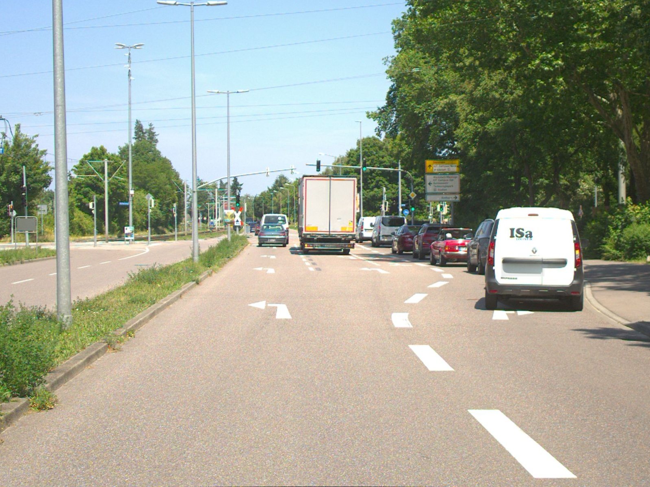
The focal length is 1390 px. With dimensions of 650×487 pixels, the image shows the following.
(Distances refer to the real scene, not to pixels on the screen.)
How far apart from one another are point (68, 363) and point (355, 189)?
171 feet

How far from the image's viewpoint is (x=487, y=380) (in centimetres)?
1379

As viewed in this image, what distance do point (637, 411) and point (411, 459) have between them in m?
3.18

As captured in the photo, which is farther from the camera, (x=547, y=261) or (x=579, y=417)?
(x=547, y=261)

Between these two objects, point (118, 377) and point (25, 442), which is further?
point (118, 377)

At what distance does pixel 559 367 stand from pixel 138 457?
282 inches

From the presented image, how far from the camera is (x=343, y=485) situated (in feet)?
26.9

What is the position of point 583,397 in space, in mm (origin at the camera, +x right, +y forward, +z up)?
(2332, 12609, -1385)

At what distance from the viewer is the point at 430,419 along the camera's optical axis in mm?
11004

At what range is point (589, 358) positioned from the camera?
16.4 metres

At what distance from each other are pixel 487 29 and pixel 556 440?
4350 cm

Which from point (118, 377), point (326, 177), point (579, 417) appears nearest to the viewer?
point (579, 417)

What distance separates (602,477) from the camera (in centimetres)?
855

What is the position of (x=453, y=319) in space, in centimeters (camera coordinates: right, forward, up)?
(204, 2214, -120)

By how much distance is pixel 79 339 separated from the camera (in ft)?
52.2

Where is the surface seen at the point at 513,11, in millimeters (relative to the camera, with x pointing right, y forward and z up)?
(6775, 49998, 8268)

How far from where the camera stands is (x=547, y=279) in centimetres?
2376

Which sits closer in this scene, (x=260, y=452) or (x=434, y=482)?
(x=434, y=482)

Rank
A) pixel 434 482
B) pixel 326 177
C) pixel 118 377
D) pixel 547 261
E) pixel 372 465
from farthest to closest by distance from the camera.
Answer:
pixel 326 177, pixel 547 261, pixel 118 377, pixel 372 465, pixel 434 482

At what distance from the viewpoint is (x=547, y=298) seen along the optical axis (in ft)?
79.9

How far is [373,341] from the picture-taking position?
1827cm

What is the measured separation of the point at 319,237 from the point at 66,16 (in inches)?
1886

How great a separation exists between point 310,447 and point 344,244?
56312 millimetres
